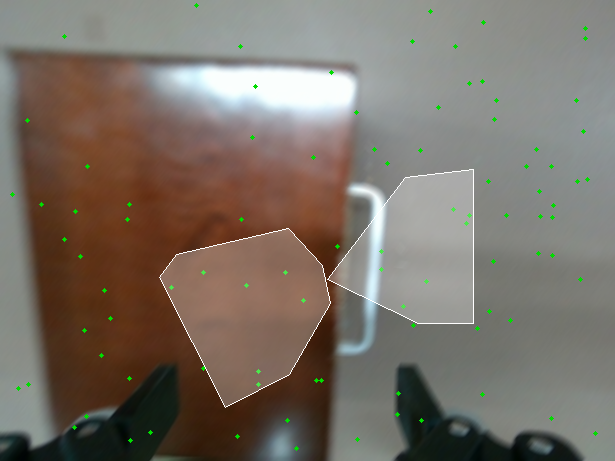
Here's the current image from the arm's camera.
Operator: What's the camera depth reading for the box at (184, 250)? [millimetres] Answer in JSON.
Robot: {"answer_mm": 296}
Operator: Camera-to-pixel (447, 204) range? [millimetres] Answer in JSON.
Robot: {"answer_mm": 494}
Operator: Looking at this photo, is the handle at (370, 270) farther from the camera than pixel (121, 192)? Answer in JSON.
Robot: {"answer": true}
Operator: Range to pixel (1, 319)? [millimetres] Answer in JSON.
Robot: {"answer_mm": 556}
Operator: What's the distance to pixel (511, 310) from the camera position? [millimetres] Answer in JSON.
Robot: {"answer_mm": 520}
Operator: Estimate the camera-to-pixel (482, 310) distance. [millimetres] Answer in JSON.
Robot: {"answer_mm": 522}
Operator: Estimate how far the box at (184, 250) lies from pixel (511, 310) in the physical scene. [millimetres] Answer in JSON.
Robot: {"answer_mm": 454}
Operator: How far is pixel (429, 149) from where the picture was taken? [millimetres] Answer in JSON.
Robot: {"answer_mm": 479}
